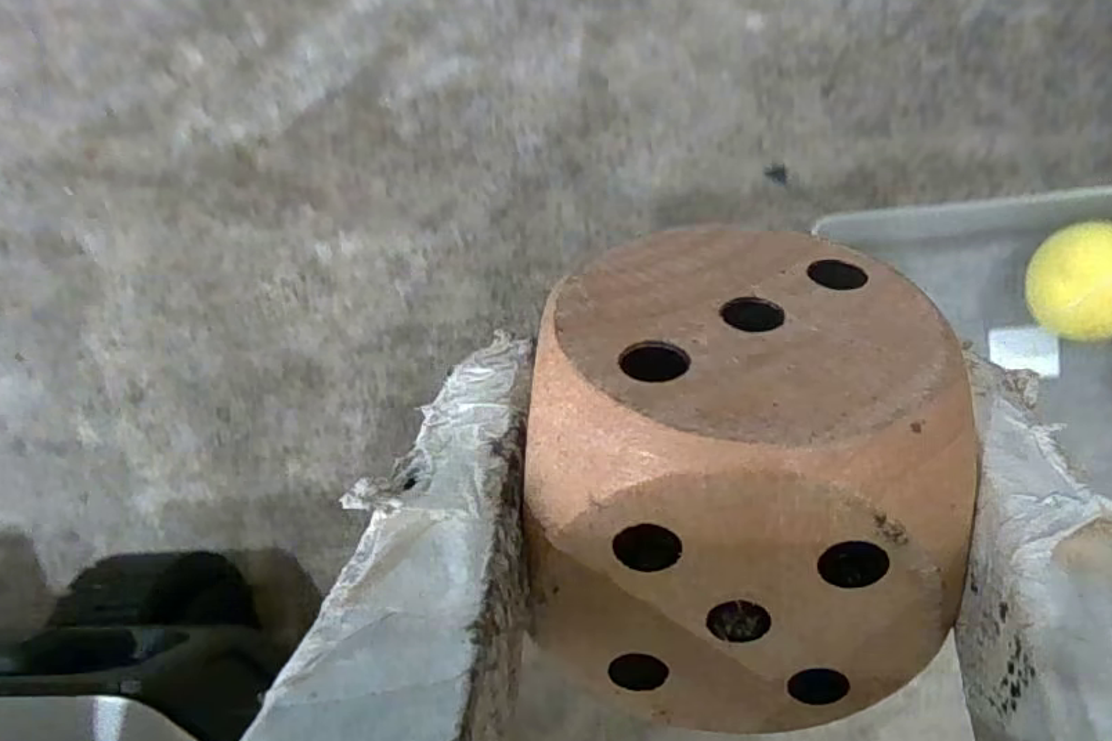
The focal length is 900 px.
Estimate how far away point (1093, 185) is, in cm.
52.2
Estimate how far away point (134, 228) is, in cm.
56.9
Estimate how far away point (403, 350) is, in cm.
56.5
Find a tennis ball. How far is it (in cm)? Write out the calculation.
Location: (1090, 271)
Opposite edges: (1090, 221), (1090, 340)
Span in pixels = 340 - 221 = 119 px
Real span ~ 6.4 cm
Distance = focal length * real span / span in pixels = 900 * 6.4 / 119 = 48.4 cm
